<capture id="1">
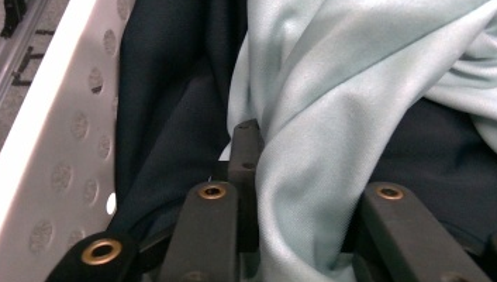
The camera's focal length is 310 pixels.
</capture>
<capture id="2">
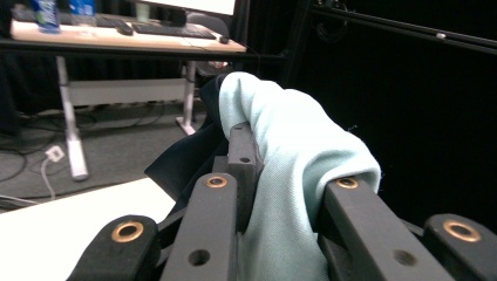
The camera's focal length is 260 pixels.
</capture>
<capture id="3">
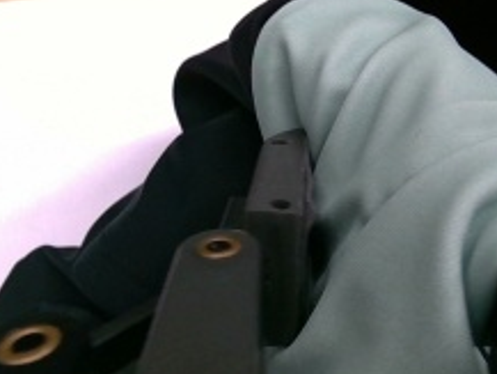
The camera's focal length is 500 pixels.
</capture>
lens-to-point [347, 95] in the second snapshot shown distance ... 121.4 centimeters
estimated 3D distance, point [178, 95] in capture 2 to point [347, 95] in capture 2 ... 115.0 centimeters
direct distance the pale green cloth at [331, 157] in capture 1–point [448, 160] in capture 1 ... 6.8 centimeters
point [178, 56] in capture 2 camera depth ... 108.7 centimeters
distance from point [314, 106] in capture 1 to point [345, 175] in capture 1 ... 1.9 centimeters
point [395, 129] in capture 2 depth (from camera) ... 106.6 centimeters
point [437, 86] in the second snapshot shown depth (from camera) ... 91.9 centimeters
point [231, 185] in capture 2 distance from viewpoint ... 7.3 centimeters
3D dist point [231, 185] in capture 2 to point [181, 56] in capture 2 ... 112.4 centimeters
